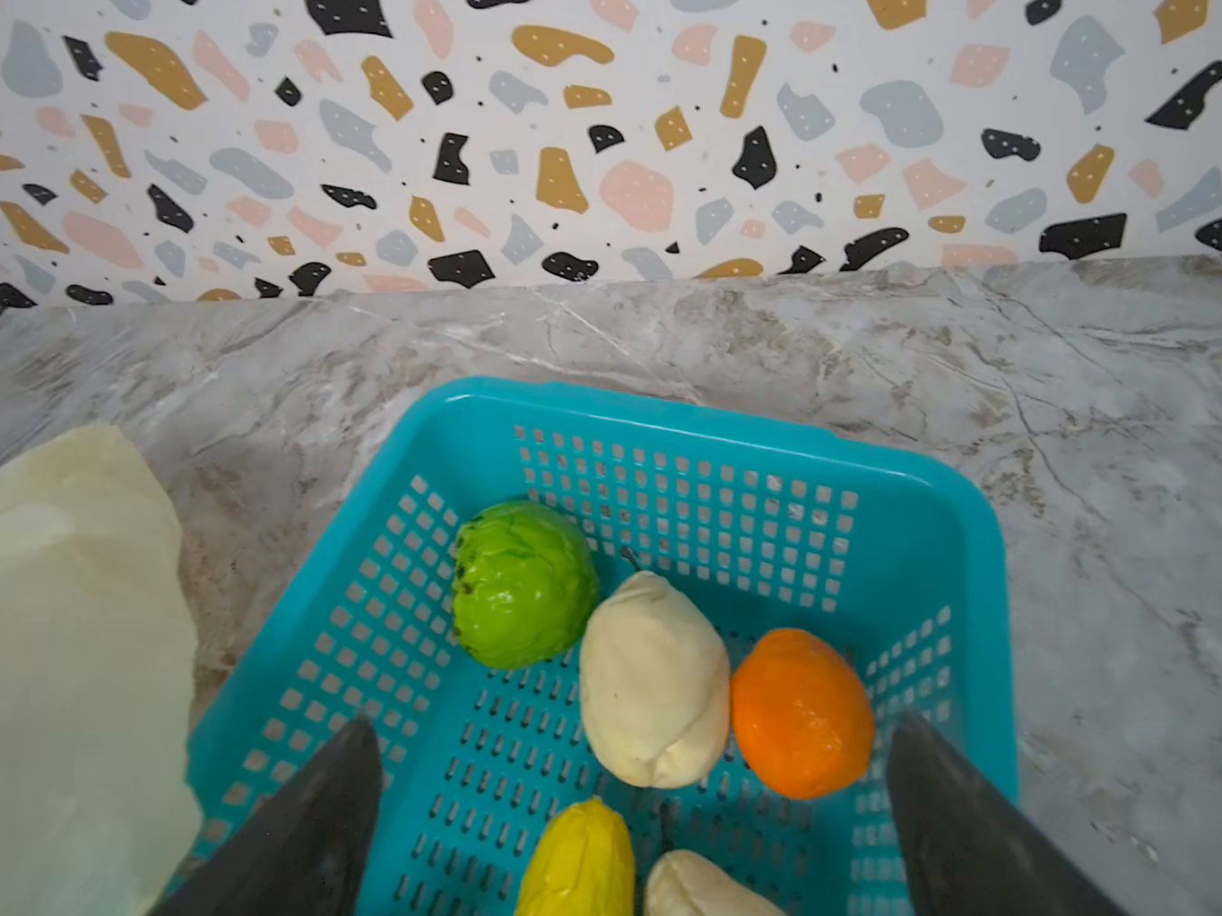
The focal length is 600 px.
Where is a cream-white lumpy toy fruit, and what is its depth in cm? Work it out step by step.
Position in the image: (650, 680)
Edge pixels: (580, 678), (730, 681)
Span in the image = sqrt((730 - 580)^2 + (681 - 678)^2) = 150 px
Actual span ≈ 6.3 cm
Distance from the camera = focal length * actual span / span in the image = 600 * 6.3 / 150 = 25.2 cm
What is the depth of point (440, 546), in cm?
30.1
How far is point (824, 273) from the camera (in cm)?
46.8
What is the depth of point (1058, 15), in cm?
35.3
